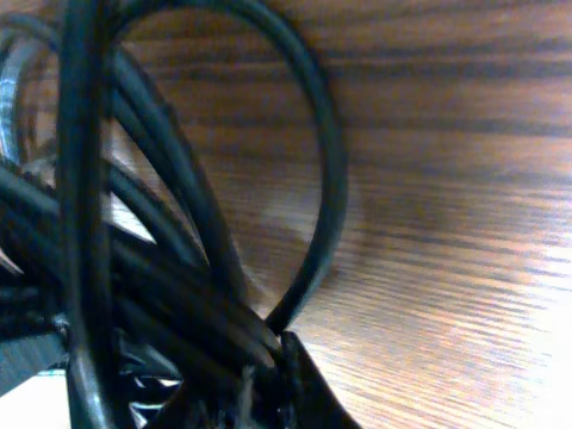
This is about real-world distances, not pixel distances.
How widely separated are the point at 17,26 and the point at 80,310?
0.105 metres

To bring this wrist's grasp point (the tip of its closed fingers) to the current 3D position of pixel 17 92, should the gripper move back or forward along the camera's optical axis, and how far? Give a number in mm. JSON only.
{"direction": "forward", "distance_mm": 43}

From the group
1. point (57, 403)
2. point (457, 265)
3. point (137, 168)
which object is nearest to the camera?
point (457, 265)

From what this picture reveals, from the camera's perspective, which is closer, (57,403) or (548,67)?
(548,67)

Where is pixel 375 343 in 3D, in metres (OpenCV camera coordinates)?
(0.024, 0.035, 0.107)

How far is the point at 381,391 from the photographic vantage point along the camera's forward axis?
0.112 metres

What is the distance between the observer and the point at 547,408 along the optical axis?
9.1 centimetres

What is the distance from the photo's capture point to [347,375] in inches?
4.58

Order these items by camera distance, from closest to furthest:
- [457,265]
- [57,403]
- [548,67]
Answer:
[548,67] → [457,265] → [57,403]

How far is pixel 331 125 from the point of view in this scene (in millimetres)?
87

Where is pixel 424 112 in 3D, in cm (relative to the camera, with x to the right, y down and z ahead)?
(2.8, -2.1, 7.9)

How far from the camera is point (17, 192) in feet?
0.319

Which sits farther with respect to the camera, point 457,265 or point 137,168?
point 137,168

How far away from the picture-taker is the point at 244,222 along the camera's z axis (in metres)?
0.112

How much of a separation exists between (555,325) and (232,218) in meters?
0.081

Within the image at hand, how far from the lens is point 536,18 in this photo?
0.217 feet

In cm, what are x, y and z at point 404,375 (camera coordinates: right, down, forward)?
(3.2, 4.4, 10.6)

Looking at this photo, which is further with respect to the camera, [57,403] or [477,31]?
[57,403]

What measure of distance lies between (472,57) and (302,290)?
0.065 metres

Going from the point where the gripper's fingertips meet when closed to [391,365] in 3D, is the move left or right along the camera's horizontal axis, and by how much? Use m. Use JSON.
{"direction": "right", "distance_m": 0.035}

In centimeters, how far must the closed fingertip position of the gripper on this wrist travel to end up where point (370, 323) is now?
3.1

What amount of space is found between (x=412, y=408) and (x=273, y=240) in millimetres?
61

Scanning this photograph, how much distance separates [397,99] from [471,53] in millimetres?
15

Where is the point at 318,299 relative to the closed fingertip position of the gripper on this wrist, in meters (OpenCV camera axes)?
(0.015, -0.010, 0.016)

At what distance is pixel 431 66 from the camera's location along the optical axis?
76mm

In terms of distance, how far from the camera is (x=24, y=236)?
0.100m

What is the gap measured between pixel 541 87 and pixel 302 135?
0.047 m
